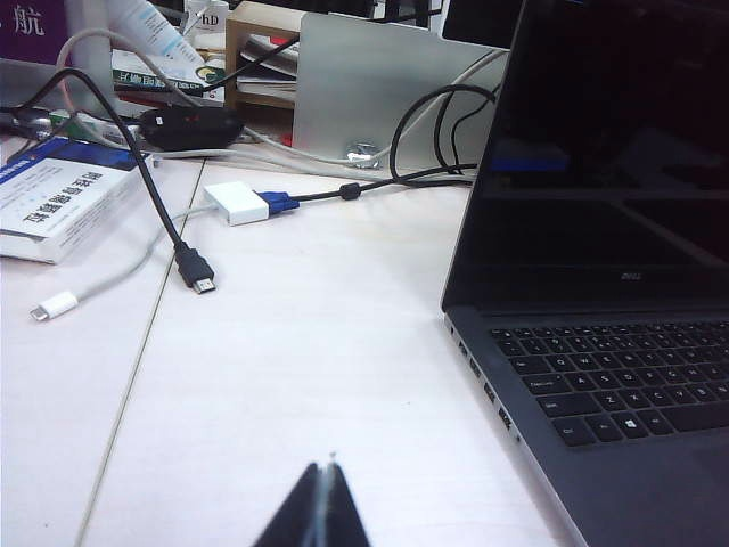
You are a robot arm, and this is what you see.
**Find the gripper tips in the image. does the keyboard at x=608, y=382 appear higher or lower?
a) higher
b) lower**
a) higher

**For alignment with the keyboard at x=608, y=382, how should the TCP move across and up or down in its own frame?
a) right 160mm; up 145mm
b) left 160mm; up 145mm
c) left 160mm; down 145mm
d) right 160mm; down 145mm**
d) right 160mm; down 145mm

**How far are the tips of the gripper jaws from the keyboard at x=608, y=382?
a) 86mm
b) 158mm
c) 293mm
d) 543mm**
c) 293mm

